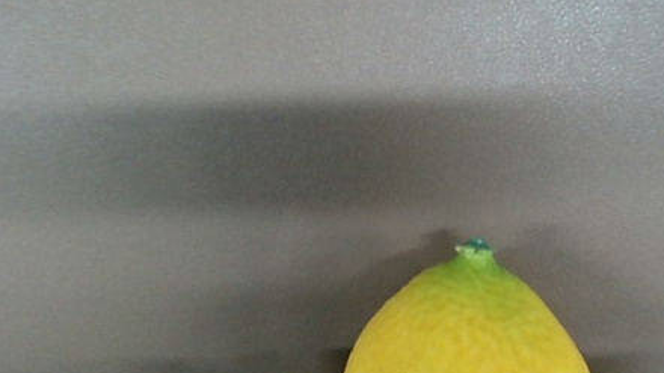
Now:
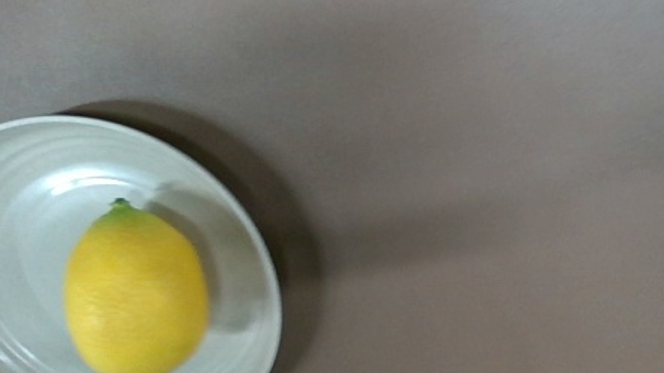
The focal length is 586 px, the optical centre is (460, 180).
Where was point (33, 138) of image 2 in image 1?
out of view
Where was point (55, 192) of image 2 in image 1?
out of view
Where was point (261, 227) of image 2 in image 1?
out of view
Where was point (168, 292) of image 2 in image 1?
out of view
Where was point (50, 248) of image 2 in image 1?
out of view
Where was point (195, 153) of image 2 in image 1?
out of view
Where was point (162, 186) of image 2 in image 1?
out of view
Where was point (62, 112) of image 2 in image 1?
out of view
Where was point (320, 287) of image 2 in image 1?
out of view
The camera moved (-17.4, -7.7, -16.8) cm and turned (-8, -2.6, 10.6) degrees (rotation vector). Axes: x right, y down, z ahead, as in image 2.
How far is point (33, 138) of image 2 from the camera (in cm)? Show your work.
In image 1: out of view, so can't triangulate
Depth: about 28.2 cm
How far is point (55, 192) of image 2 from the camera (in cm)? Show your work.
In image 1: out of view, so can't triangulate
Depth: about 30.0 cm
